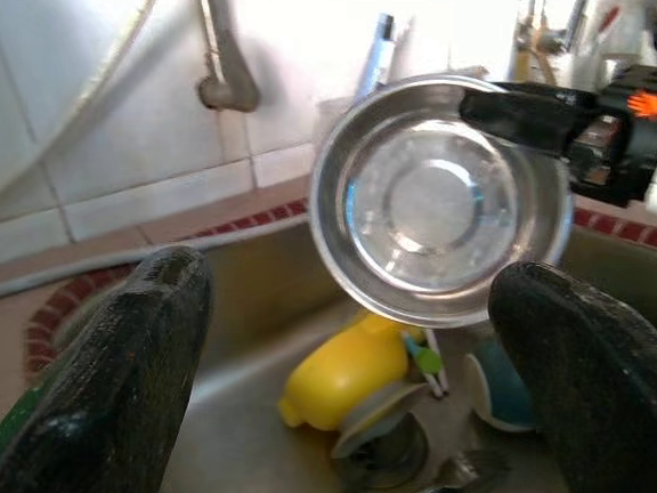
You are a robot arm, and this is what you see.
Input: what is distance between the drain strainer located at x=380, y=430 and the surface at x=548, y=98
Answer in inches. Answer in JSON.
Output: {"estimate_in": 11.5}
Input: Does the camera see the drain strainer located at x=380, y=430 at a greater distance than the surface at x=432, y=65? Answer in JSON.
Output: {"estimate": false}
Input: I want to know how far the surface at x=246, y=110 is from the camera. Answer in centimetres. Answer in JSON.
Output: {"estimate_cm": 40.0}
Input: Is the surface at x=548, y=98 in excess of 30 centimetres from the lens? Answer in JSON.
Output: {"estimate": false}
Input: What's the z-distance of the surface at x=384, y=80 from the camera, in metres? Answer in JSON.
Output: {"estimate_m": 0.474}
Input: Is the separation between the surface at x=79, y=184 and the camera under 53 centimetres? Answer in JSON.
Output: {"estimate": true}
